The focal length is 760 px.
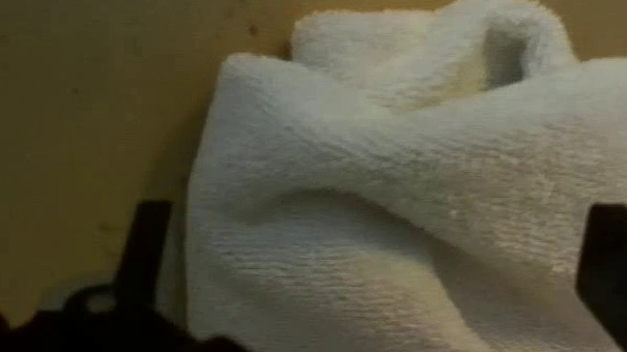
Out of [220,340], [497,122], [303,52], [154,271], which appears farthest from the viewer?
[303,52]

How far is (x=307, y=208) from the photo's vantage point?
0.674 feet

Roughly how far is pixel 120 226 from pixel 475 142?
0.357 feet

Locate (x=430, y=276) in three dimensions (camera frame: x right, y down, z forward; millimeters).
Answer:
(30, 27, 208)

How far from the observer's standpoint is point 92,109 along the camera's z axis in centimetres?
20.9

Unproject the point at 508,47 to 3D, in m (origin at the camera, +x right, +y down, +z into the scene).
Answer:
(0.057, -0.039, 0.233)

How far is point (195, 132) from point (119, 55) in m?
0.037

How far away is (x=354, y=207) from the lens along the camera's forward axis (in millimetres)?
205

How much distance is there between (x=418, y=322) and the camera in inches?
7.94

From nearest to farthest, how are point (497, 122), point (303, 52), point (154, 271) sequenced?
point (154, 271) → point (497, 122) → point (303, 52)

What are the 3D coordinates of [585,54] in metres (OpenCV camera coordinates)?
(0.111, -0.051, 0.327)

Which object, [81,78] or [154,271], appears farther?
[81,78]

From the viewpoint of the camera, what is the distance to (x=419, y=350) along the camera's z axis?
0.202 meters

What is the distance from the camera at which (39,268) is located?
8.73 inches

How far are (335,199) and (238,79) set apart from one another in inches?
1.65

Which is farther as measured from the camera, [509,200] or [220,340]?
[509,200]

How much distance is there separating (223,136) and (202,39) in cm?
3.2

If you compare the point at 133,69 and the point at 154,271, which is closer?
the point at 154,271

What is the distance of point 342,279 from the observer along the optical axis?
0.655 feet

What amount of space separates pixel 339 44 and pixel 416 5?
0.164ft

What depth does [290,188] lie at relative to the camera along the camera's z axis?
0.658 feet

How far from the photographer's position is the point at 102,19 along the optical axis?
199 mm

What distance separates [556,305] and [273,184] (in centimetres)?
8.7
